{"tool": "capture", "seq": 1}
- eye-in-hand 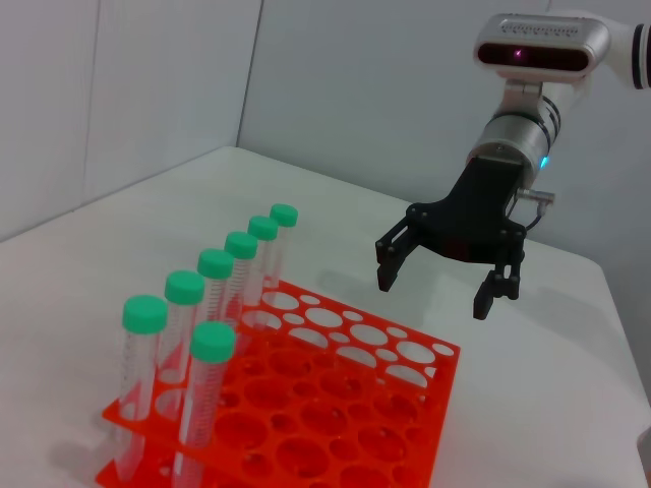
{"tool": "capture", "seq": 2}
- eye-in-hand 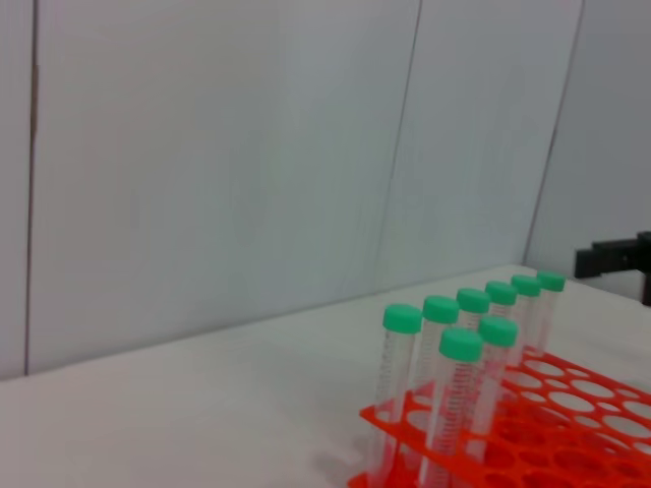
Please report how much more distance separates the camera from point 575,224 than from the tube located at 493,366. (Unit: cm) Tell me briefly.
Close to 55.2cm.
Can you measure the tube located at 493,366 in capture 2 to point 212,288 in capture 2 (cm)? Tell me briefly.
27.4cm
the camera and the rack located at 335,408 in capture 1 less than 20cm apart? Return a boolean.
False
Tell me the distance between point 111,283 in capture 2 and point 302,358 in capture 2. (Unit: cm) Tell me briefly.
approx 16.9cm
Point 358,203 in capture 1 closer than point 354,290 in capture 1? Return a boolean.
False
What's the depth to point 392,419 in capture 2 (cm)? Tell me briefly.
I'd say 34.8cm.
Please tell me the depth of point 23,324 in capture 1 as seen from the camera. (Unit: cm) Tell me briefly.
That's 44.8cm.
